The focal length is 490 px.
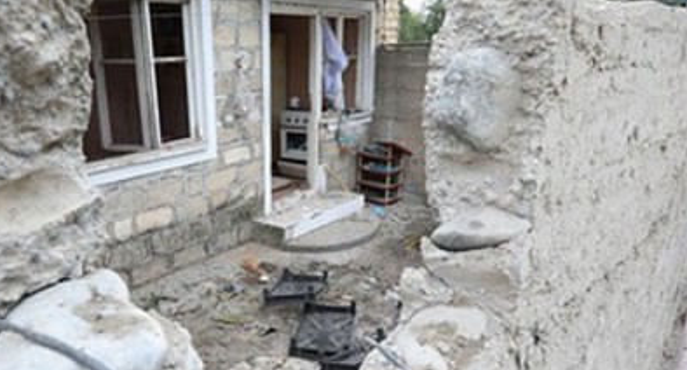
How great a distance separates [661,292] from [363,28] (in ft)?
13.6

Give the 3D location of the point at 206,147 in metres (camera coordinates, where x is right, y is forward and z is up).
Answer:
(-1.18, 4.11, 0.32)

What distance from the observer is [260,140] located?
4.67m

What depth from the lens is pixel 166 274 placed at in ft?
13.2

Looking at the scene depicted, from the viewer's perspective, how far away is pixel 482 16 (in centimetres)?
126

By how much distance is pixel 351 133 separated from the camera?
5940 mm

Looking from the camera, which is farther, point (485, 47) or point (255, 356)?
point (255, 356)

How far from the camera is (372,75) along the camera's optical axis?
20.3 ft

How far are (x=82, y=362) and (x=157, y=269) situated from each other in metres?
3.54

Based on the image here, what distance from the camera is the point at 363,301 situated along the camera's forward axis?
3.87 meters

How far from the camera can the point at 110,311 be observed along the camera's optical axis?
2.60ft

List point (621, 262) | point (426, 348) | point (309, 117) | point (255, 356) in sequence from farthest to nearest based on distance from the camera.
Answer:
1. point (309, 117)
2. point (255, 356)
3. point (621, 262)
4. point (426, 348)

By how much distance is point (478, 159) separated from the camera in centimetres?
132

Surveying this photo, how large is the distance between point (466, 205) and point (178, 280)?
3186mm

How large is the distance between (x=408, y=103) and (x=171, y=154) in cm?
322

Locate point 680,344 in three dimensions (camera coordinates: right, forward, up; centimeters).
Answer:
(87, 145, -42)

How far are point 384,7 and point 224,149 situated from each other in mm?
3332

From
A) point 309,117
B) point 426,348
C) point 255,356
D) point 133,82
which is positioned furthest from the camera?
point 309,117

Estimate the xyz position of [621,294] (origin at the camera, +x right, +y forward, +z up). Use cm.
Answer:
(106, 211, -42)

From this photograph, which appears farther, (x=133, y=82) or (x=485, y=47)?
(x=133, y=82)

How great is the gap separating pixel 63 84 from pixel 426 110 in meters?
0.86

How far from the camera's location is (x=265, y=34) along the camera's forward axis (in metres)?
4.44

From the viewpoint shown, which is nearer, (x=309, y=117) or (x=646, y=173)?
(x=646, y=173)
